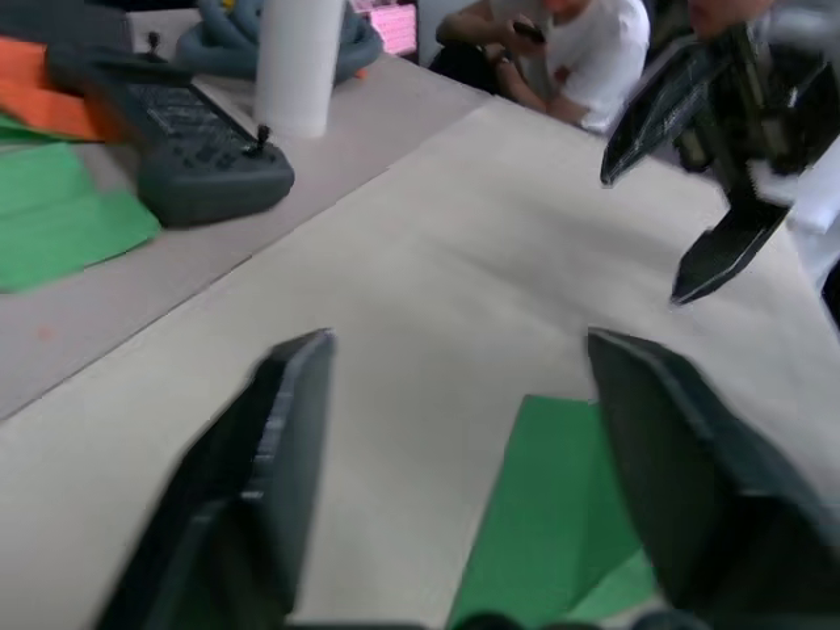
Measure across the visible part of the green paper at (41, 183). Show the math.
Actual size ≈ 3.3 cm
Opposite edges: (31, 148), (47, 204)
Size in pixels = √((47 − 31)² + (204 − 148)²) = 58 px
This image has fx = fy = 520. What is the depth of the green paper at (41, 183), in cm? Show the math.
Distance from the camera = focal length × actual size ÷ size in pixels = 520 × 3.3 ÷ 58 = 29.6 cm
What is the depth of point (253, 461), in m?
0.061
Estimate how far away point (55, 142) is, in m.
0.322
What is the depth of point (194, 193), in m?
0.287
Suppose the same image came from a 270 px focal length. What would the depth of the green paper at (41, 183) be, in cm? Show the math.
Distance from the camera = focal length × actual size ÷ size in pixels = 270 × 3.3 ÷ 58 = 15.4 cm
